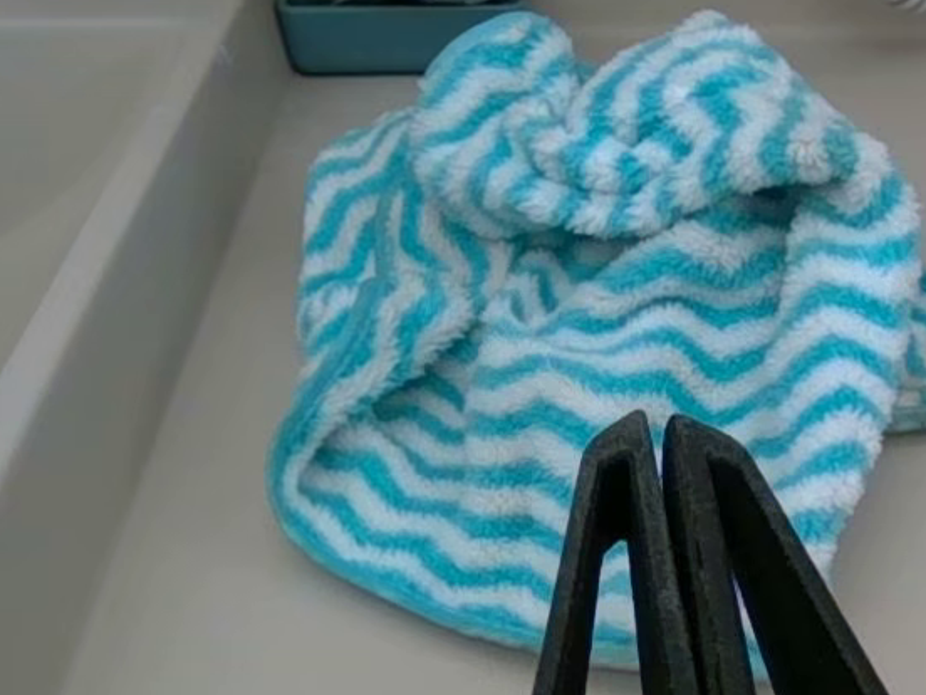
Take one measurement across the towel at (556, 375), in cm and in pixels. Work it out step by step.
Actual span ≈ 19.1 cm
Opposite edges: (326, 568), (854, 127)
Span in pixels = √((854 - 326)² + (568 - 127)²) = 688 px
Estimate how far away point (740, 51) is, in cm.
33.1
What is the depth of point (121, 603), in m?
0.30
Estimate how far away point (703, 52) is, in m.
0.33
